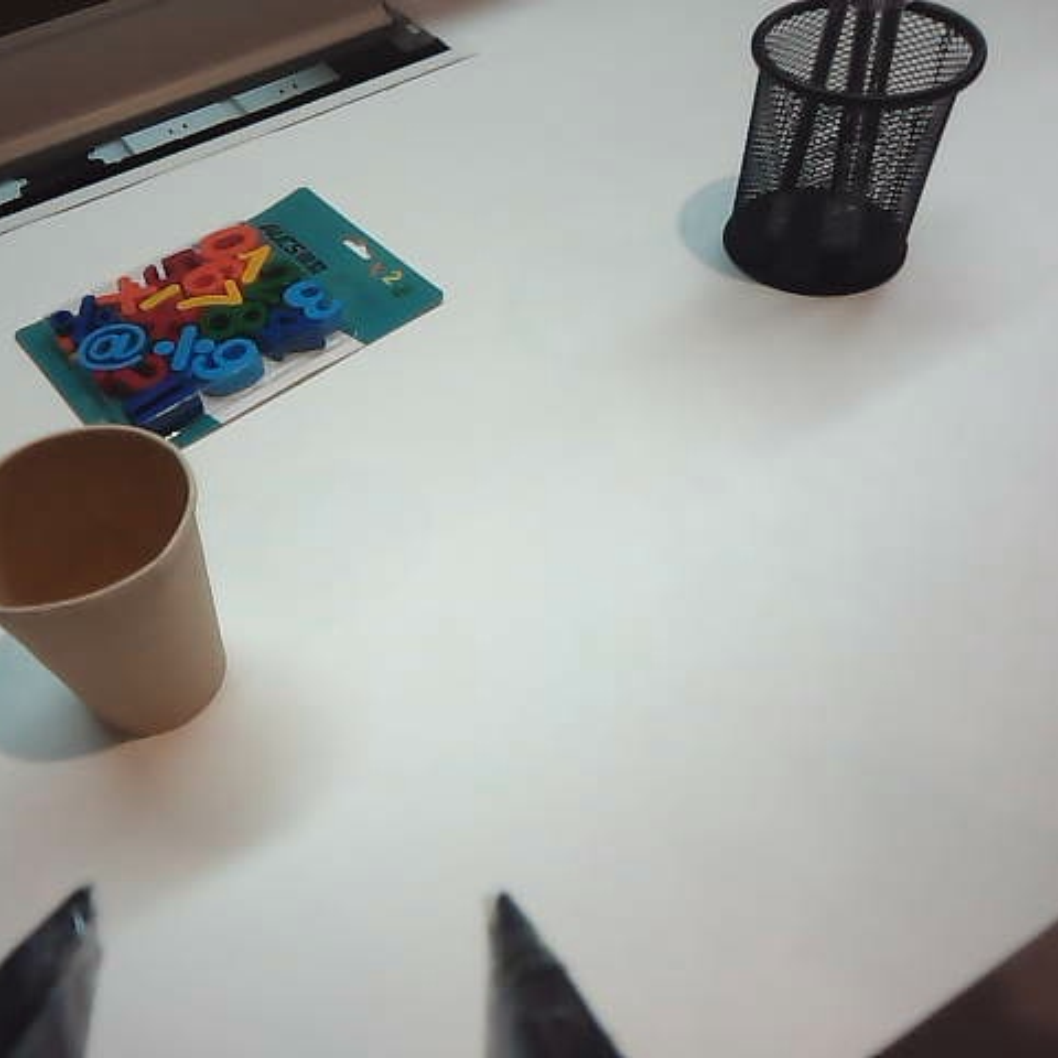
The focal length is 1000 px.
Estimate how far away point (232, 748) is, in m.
0.348
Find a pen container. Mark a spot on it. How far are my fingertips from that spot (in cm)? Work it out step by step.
Where the fingertips would meet: at (289, 932), depth ≈ 9.5 cm
Pen container: at (851, 139), depth ≈ 40.4 cm
Ahead = object depth - fingertip depth = 40.4 - 9.5 = 30.9 cm
Right of the fingertips ≈ 19.6 cm
Down from the fingertips ≈ -19.5 cm
Straight-line distance = sqrt(ahead^2 + right^2 + down^2) = sqrt(30.9^2 + 19.6^2 + (-19.5)^2) = 41.5 cm
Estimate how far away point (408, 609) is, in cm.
37.7
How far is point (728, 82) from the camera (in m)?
0.587
